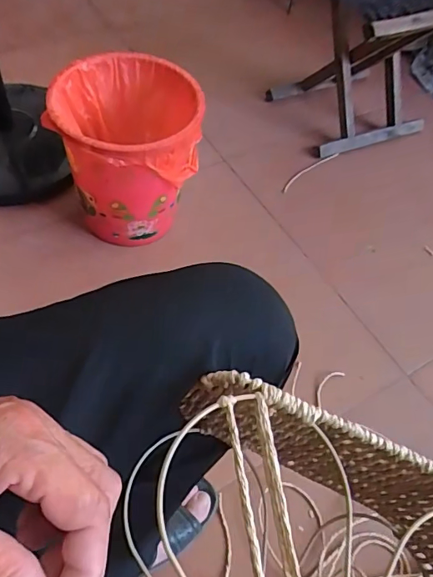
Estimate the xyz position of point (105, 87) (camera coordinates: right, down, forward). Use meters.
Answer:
(-0.199, -0.357, 0.842)

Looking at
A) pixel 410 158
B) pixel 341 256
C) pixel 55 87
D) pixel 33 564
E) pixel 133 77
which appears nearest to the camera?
pixel 33 564

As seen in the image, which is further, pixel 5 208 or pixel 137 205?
pixel 5 208

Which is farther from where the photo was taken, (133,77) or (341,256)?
(341,256)

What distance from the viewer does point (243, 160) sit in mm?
1118

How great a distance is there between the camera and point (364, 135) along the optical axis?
118.2 centimetres

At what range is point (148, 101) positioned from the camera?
85.6 cm

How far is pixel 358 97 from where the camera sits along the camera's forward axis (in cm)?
127.6

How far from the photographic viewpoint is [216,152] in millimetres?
1069

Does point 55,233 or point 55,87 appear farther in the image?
point 55,233

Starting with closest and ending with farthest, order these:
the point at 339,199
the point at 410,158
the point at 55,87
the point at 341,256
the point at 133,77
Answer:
1. the point at 55,87
2. the point at 133,77
3. the point at 341,256
4. the point at 339,199
5. the point at 410,158

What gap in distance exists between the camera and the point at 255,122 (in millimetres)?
1139

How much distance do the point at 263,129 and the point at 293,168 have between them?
12.7cm

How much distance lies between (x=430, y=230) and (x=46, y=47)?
100.3cm

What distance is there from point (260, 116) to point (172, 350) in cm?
98.0

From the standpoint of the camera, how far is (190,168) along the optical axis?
2.753 feet

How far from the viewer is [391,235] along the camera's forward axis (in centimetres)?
102.1

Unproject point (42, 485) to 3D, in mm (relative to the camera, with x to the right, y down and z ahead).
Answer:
(-74, 84, 194)

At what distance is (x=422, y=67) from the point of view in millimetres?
1435

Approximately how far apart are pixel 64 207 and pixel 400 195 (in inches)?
28.88

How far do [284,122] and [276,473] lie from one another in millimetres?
1047

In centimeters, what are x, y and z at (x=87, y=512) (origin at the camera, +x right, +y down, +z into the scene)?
(-5.6, 9.7, 19.8)

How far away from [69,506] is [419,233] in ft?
3.270
